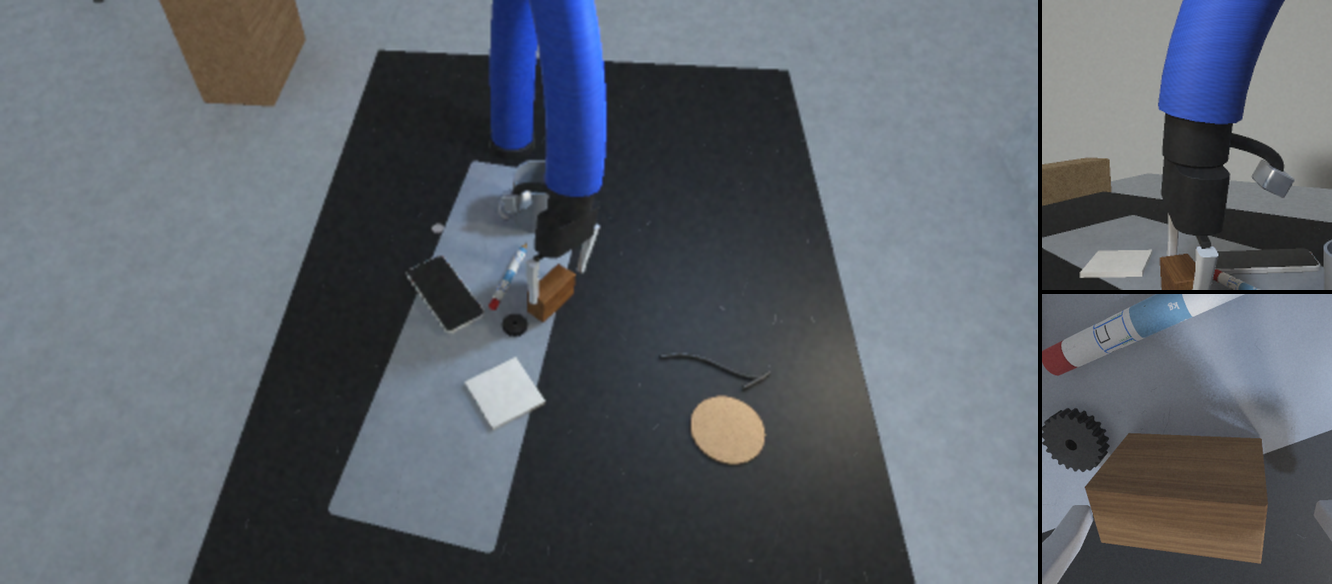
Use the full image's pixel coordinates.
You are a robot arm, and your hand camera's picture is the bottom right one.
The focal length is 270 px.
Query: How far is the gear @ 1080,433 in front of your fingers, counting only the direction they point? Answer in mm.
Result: 41
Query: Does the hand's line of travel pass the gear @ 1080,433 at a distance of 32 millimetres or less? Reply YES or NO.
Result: NO
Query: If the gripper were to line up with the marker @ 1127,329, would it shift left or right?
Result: left
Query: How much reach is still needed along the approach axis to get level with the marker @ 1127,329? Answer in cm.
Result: 2.4
